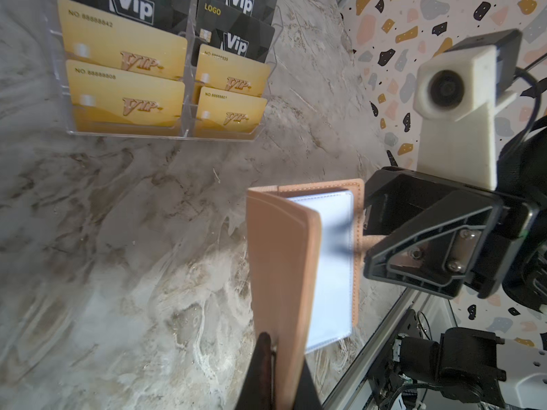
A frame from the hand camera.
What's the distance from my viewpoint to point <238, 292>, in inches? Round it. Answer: 10 inches.
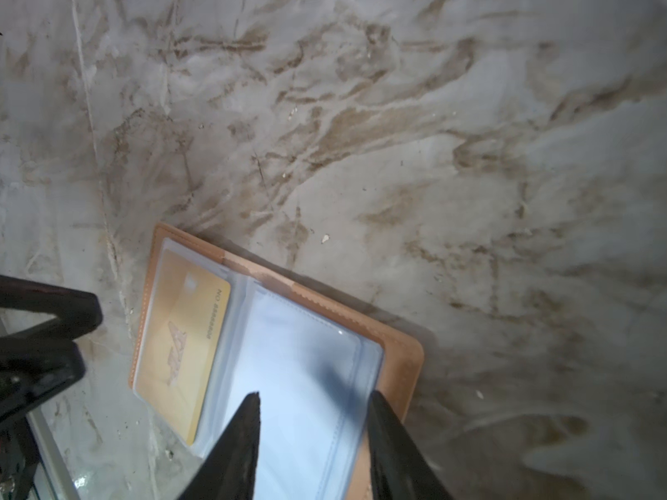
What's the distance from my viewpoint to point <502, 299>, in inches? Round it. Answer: 4 inches.
